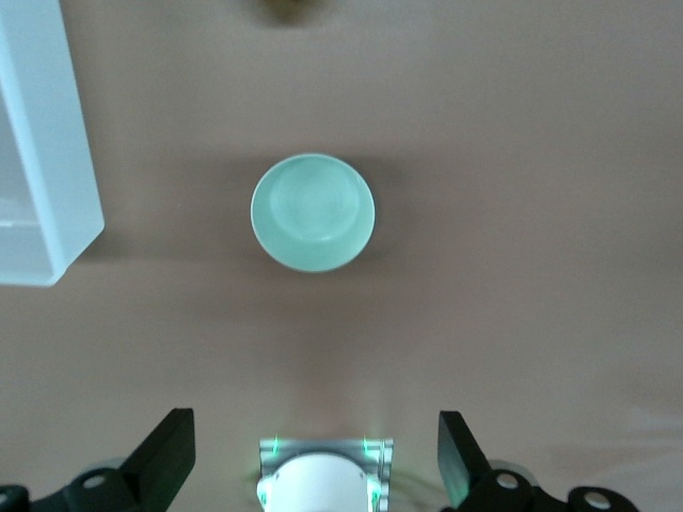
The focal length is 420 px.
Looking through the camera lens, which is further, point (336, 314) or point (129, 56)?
point (336, 314)

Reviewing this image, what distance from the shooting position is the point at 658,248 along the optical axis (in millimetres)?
479

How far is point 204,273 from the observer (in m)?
0.48

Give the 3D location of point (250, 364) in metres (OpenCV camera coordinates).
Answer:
(-0.123, 0.135, 0.537)

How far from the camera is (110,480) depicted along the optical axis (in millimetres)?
103

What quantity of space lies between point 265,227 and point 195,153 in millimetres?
101

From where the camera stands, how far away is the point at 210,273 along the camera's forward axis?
1.563 ft

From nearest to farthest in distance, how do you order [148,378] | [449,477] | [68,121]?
[449,477], [68,121], [148,378]

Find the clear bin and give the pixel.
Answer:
[43, 160]

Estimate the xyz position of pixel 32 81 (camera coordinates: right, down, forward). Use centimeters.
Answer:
(-24.3, -14.0, 32.0)

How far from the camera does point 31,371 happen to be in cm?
53.2

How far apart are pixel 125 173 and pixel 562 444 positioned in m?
0.69

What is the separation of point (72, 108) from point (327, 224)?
262 millimetres

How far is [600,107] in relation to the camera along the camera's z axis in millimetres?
406

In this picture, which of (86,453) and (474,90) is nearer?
(474,90)

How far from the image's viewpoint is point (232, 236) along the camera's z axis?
457 mm

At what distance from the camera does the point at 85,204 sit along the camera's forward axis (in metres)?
0.41

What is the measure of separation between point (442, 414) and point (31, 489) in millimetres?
773
